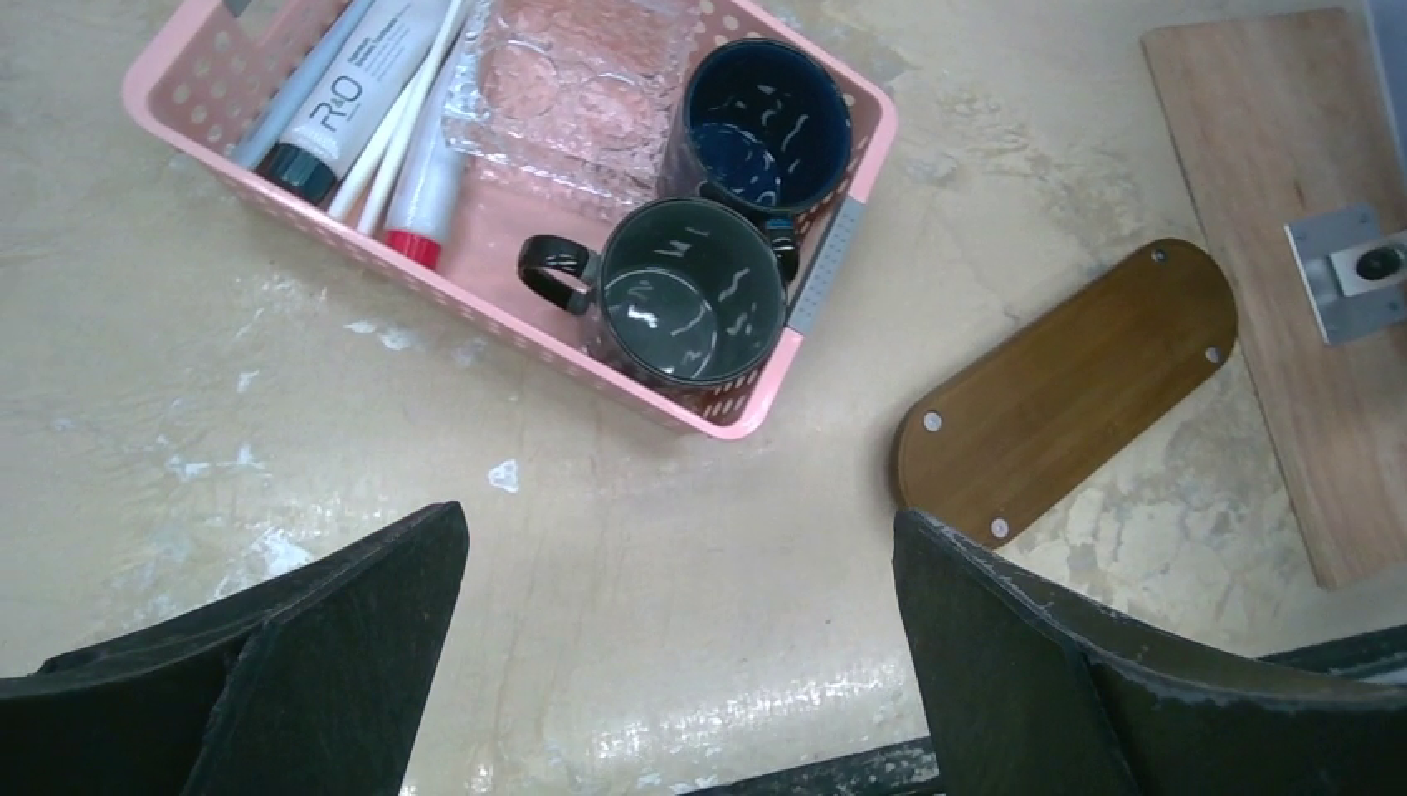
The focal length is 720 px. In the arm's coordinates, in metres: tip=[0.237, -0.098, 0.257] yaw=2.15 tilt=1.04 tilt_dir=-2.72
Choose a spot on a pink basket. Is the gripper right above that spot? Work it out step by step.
Pink basket: pixel (180, 87)
Where the gripper would land: (574, 525)
Error right in the image ≈ -0.176 m
Error up in the image ≈ 0.178 m
Image right, in the arm's axes = (cos(yaw), sin(yaw)) = (cos(2.15), sin(2.15)) = (-0.547, 0.837)
Image up, in the arm's axes = (-sin(yaw), cos(yaw)) = (-0.837, -0.547)
Move = error right * image right + error up * image up = -0.176 * (-0.547, 0.837) + 0.178 * (-0.837, -0.547) = (-0.053, -0.245) m
New position = tip + move = (0.237, -0.098) + (-0.053, -0.245) = (0.184, -0.343) m
Distance to move = sqrt((-0.053)^2 + (-0.245)^2) = 0.251 m
Lined up (within 0.02 m)? 0.251 >= 0.02, so no
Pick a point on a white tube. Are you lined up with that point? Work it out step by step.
White tube: pixel (369, 63)
Where the gripper would land: (574, 525)
Error right in the image ≈ -0.115 m
Error up in the image ≈ 0.229 m
Image right, in the arm's axes = (cos(yaw), sin(yaw)) = (cos(2.15), sin(2.15)) = (-0.547, 0.837)
Image up, in the arm's axes = (-sin(yaw), cos(yaw)) = (-0.837, -0.547)
Move = error right * image right + error up * image up = -0.115 * (-0.547, 0.837) + 0.229 * (-0.837, -0.547) = (-0.129, -0.222) m
New position = tip + move = (0.237, -0.098) + (-0.129, -0.222) = (0.108, -0.320) m
Distance to move = sqrt((-0.129)^2 + (-0.222)^2) = 0.257 m
Lined up (within 0.02 m)? 0.257 >= 0.02, so no
